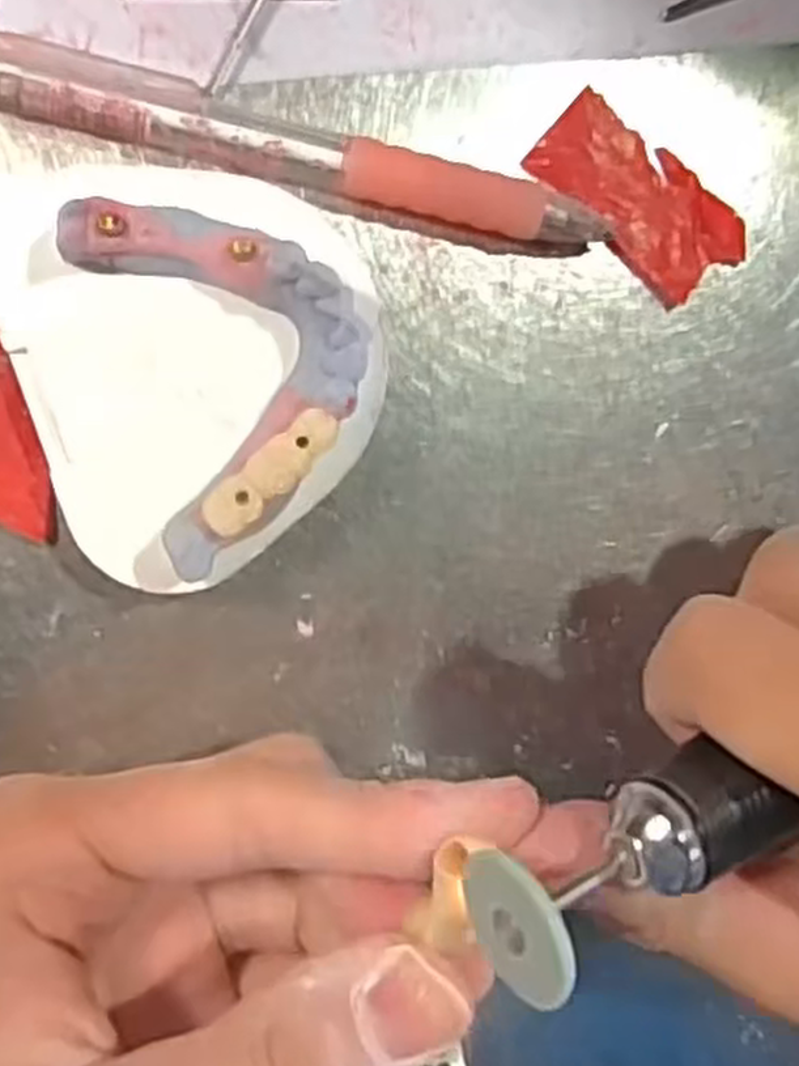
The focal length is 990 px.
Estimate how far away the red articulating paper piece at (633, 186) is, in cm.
21.1
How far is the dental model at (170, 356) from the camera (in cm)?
18.6
